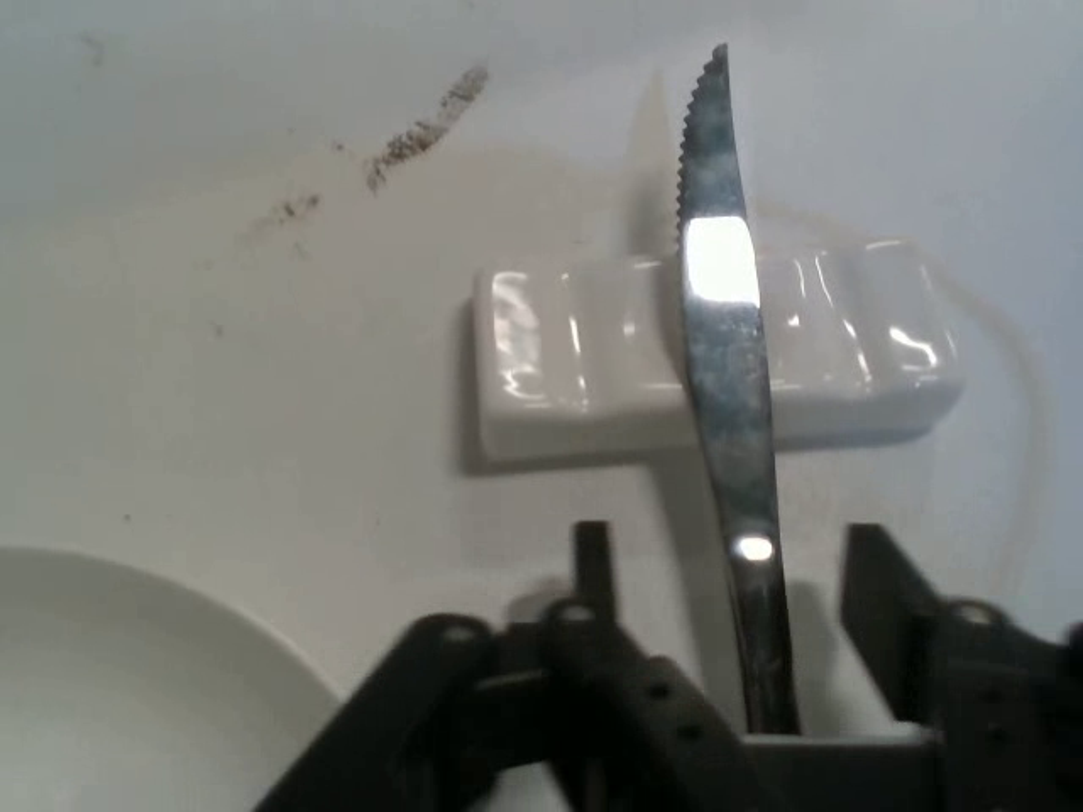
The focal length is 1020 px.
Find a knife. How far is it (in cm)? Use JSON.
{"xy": [720, 296], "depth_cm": 22.1}
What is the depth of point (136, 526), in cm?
21.9
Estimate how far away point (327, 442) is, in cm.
22.9
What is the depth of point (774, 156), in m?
0.265
